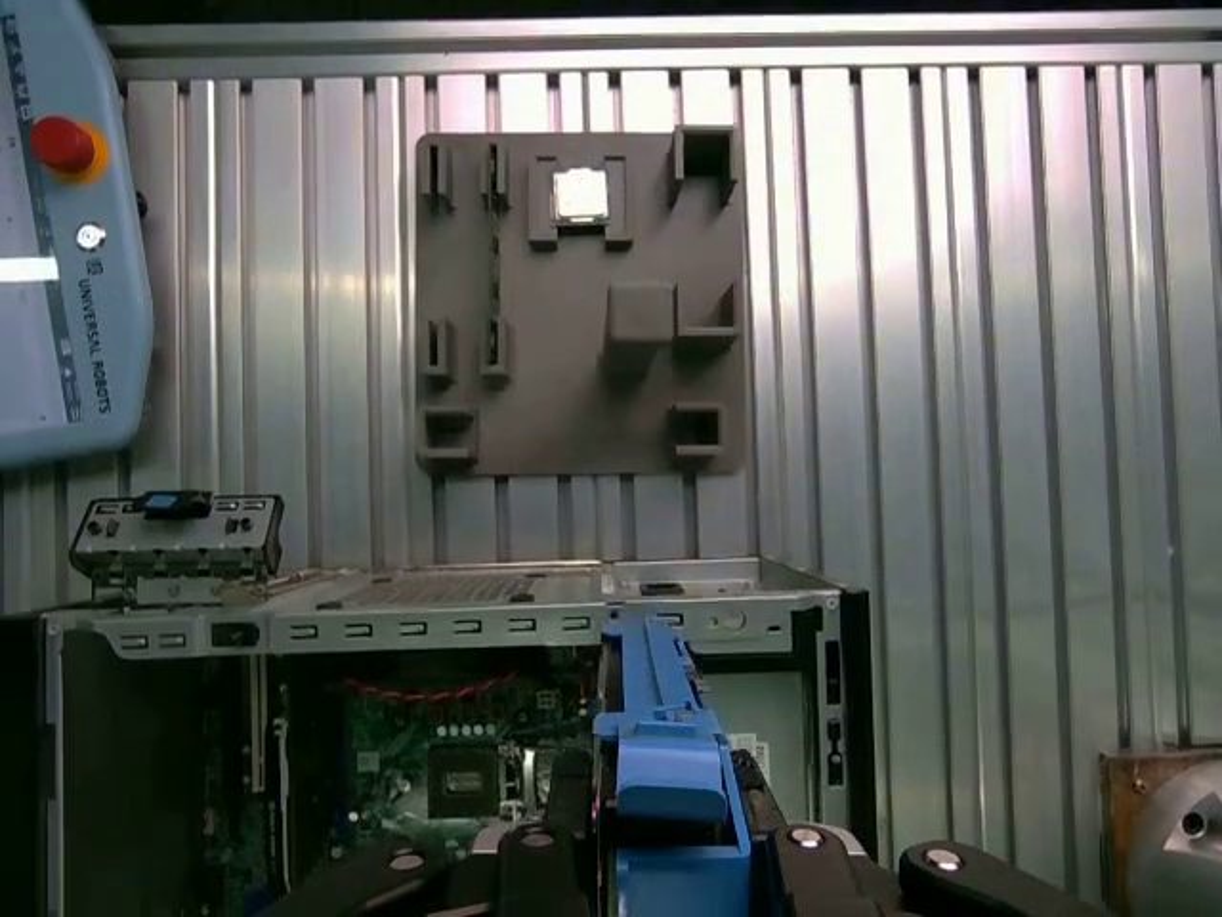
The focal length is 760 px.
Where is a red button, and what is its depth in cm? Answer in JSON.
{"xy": [62, 144], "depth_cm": 41.9}
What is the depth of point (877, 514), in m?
0.483
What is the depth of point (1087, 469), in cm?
48.9
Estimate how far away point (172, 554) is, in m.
0.342
